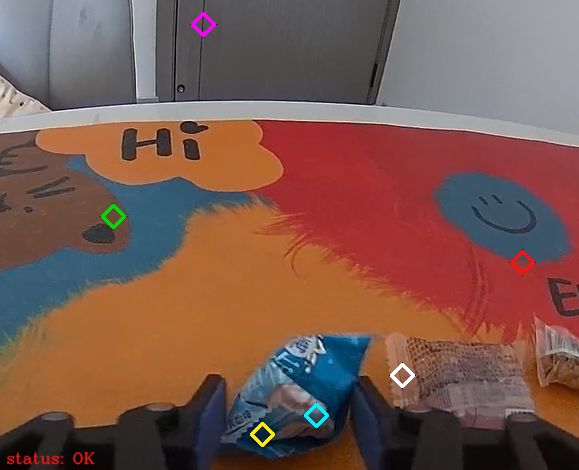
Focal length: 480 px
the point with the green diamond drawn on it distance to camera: 23.0 cm
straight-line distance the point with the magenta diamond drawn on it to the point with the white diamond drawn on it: 163.5 cm
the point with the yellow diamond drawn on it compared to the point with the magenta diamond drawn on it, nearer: the point with the yellow diamond drawn on it
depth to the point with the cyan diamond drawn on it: 12.9 cm
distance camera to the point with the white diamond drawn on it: 16.4 cm
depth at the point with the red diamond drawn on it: 24.4 cm
